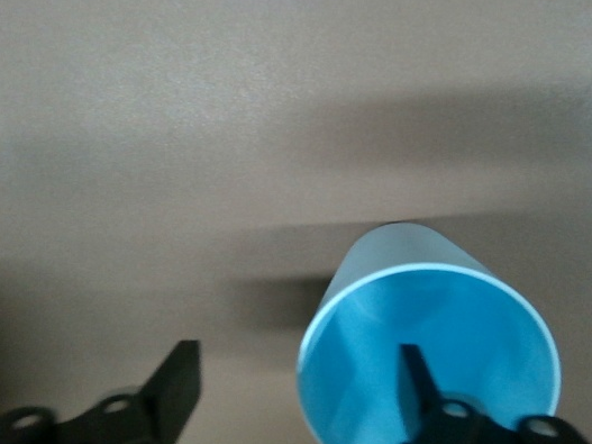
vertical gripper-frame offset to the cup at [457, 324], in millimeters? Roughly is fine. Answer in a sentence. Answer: Nudge it 9 mm up.
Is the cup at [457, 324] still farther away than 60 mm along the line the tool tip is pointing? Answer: No.
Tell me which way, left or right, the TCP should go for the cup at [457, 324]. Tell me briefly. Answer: Right, I think.
